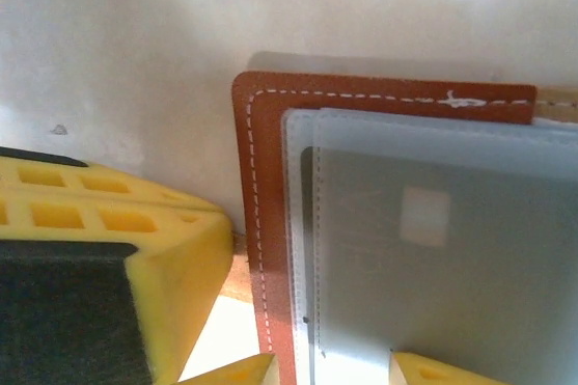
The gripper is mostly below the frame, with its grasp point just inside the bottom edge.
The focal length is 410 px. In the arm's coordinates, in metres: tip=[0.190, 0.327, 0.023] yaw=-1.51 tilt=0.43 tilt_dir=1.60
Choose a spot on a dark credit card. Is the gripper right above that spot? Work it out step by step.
Dark credit card: at (458, 277)
Going straight down, the gripper lands at: (348, 349)
Gap right in the picture: about 0.023 m
Gap up in the picture: about 0.028 m
Picture right, in the arm's axes = (cos(yaw), sin(yaw)) = (cos(-1.51), sin(-1.51)) = (0.061, -0.998)
Picture up, in the arm's axes = (-sin(yaw), cos(yaw)) = (0.998, 0.061)
Move = gap right * picture right + gap up * picture up = 0.023 * (0.061, -0.998) + 0.028 * (0.998, 0.061) = (0.029, -0.021) m
Goal = tip + move = (0.190, 0.327) + (0.029, -0.021) = (0.219, 0.306) m
Distance to move = sqrt(0.029^2 + (-0.021)^2) = 0.036 m
Lined up (within 0.02 m)? 0.036 >= 0.02, so no
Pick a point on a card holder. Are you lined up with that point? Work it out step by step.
Card holder: at (258, 172)
Going straight down, the gripper lands at: (348, 349)
Gap right in the picture: about -0.022 m
Gap up in the picture: about 0.042 m
Picture right, in the arm's axes = (cos(yaw), sin(yaw)) = (cos(-1.51), sin(-1.51)) = (0.061, -0.998)
Picture up, in the arm's axes = (-sin(yaw), cos(yaw)) = (0.998, 0.061)
Move = gap right * picture right + gap up * picture up = -0.022 * (0.061, -0.998) + 0.042 * (0.998, 0.061) = (0.041, 0.025) m
Goal = tip + move = (0.190, 0.327) + (0.041, 0.025) = (0.231, 0.352) m
Distance to move = sqrt(0.041^2 + 0.025^2) = 0.048 m
Lined up (within 0.02 m)? 0.048 >= 0.02, so no
